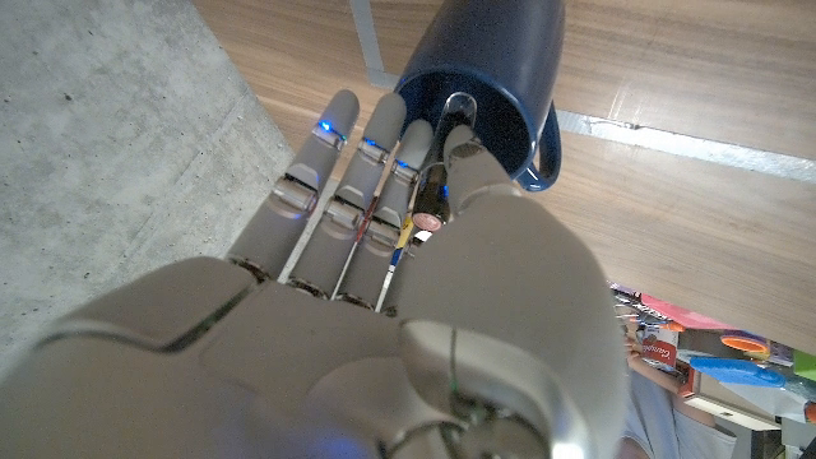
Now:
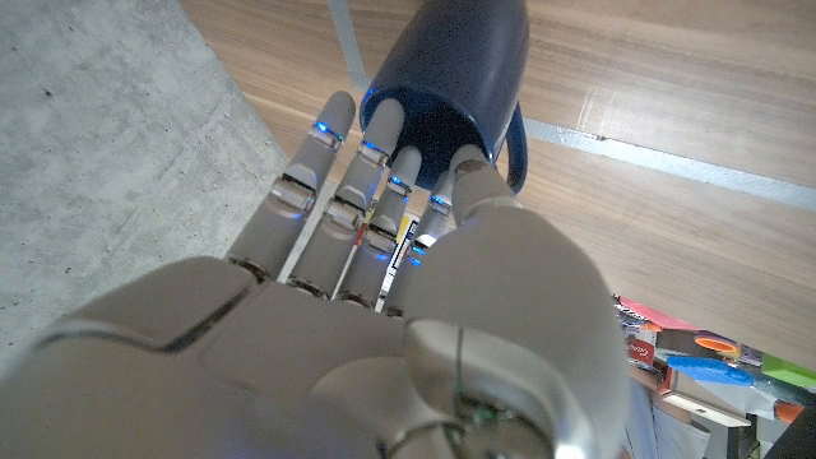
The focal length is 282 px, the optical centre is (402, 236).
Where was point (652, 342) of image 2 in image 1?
[673, 342]
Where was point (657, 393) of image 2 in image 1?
[678, 396]
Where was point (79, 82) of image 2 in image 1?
[98, 86]
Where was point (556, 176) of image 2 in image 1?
[583, 169]
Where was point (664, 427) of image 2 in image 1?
[687, 431]
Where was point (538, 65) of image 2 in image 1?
[571, 51]
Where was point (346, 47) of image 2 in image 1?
[364, 43]
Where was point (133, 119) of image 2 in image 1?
[149, 123]
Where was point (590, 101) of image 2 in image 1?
[626, 87]
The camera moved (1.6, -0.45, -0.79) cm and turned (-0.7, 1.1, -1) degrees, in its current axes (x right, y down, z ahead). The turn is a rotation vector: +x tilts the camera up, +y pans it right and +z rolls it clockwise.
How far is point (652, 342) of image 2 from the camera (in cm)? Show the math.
Same point in image 1: (673, 342)
Lens distortion: small, but non-square pixels can throw off triangulation
Depth ≈ 71.3 cm
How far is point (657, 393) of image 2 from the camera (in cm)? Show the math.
Same point in image 1: (678, 396)
Lens distortion: small, but non-square pixels can throw off triangulation
Depth ≈ 95.7 cm
